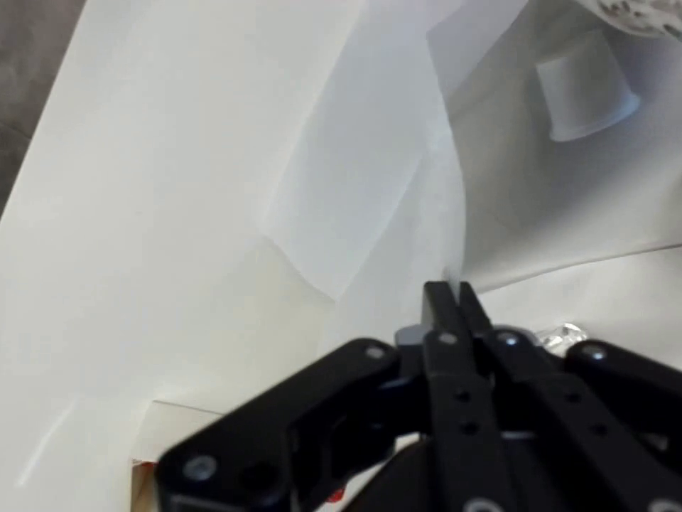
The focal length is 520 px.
Pixel (459, 404) and pixel (146, 156) differ in depth, and the closer of them is pixel (459, 404).
Relative to the camera, pixel (179, 209) sits at a depth of 15 in.
The depth of pixel (582, 319) minus the depth of pixel (648, 58) comes out to 4 in.
Given pixel (286, 359) and pixel (251, 34), the farther one from the lens is pixel (286, 359).
From pixel (648, 58) to pixel (286, 359) it is 14 in.
From pixel (459, 404) to pixel (251, 34) it is 11 in.
